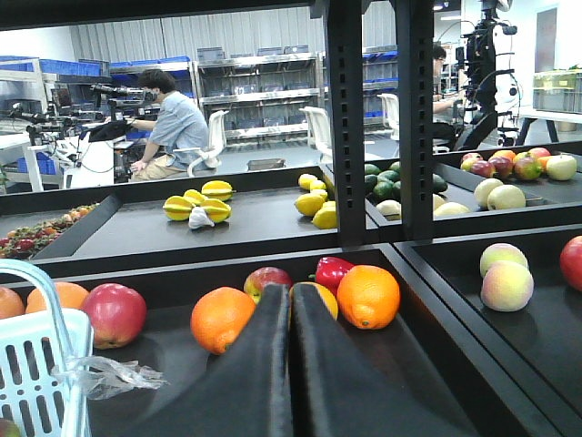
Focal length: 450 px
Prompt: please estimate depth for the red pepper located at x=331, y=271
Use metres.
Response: 0.755 m

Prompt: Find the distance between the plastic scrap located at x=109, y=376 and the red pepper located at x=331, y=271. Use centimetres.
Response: 43.7 cm

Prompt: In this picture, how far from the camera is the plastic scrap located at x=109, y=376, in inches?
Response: 14.8 in

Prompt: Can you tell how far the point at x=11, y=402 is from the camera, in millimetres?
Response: 476 mm

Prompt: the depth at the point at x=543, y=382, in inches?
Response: 17.6 in

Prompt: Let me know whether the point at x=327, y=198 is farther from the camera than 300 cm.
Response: no

